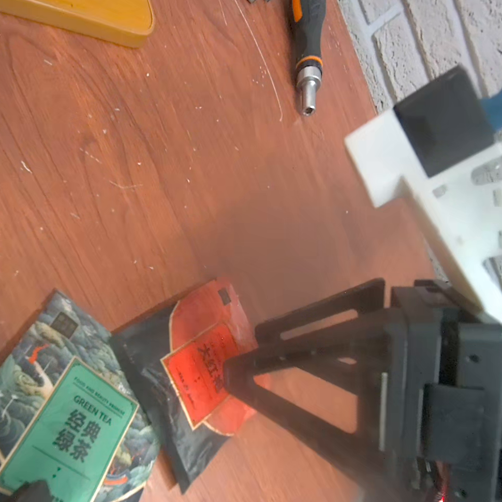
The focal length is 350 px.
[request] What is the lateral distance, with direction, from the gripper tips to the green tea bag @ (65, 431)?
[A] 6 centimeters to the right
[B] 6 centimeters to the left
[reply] [B] 6 centimeters to the left
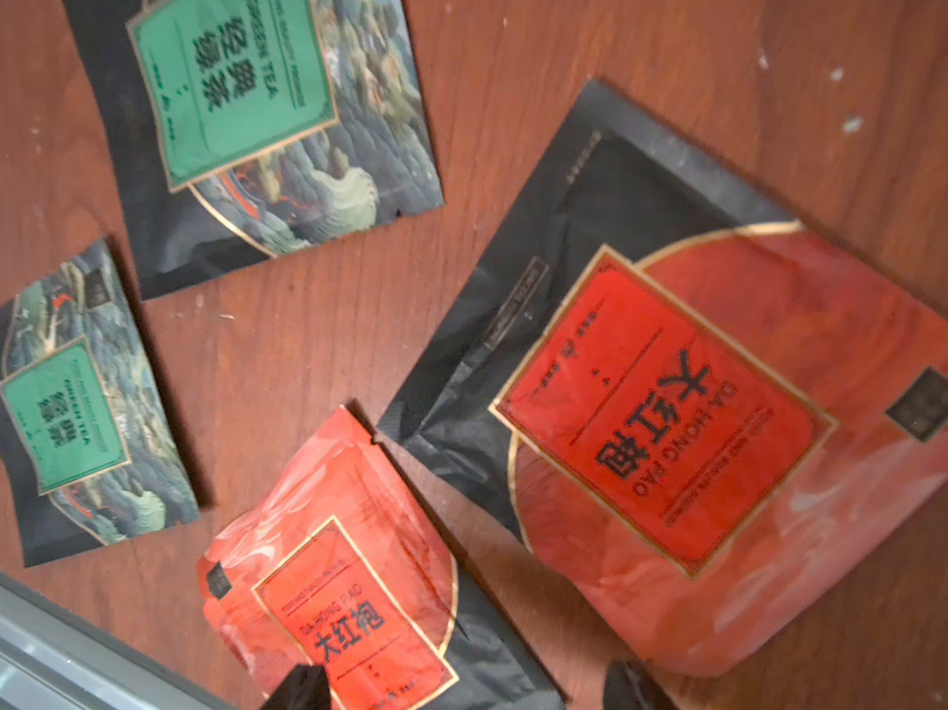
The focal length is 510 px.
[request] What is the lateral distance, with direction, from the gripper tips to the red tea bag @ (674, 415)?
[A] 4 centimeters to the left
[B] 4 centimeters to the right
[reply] [B] 4 centimeters to the right
